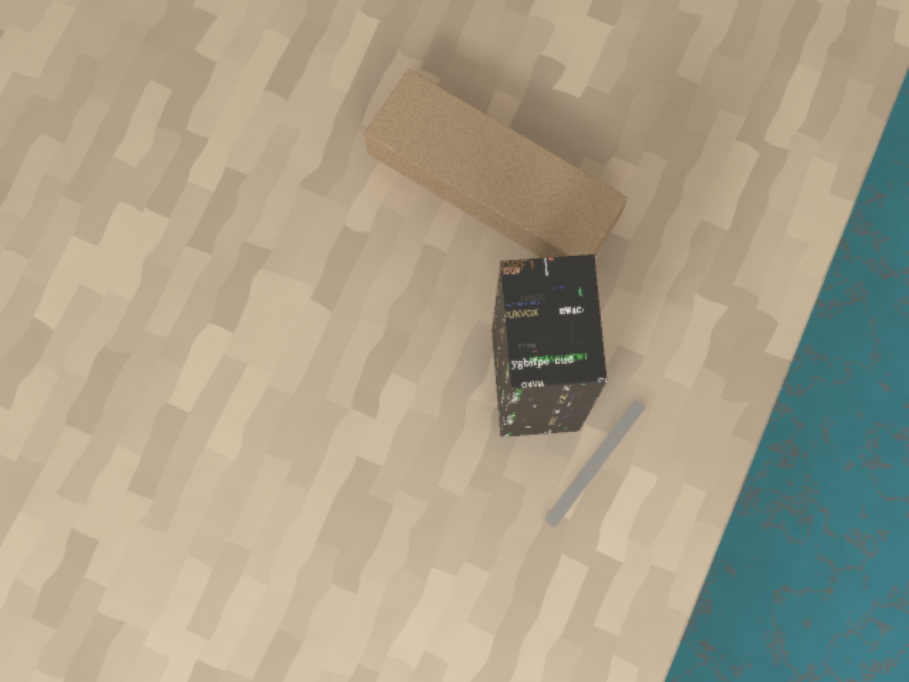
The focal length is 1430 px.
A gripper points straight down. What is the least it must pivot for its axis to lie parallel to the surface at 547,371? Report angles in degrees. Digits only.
90
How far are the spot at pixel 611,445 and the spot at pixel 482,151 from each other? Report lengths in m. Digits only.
0.27
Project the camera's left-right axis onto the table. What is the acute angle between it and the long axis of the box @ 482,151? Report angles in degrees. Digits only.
32
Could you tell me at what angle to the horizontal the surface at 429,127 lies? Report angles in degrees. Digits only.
0
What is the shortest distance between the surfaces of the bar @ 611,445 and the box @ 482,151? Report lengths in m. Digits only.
0.11
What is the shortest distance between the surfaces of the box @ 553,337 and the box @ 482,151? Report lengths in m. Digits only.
0.04
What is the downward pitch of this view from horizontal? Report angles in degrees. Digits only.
77
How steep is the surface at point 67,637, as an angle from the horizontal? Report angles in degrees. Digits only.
0
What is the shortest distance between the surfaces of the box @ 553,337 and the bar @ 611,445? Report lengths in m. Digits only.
0.02
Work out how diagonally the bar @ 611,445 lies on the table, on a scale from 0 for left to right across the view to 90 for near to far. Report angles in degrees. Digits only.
52
